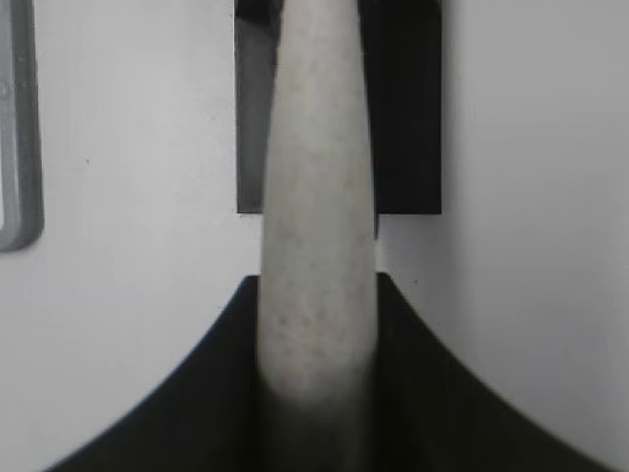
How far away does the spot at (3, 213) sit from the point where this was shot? 0.23 metres
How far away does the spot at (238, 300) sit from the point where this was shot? 0.11 metres
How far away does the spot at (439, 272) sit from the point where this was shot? 0.23 metres
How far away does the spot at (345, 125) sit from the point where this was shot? 0.09 metres
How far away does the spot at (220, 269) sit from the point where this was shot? 0.24 metres
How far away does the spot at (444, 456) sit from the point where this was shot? 0.06 metres
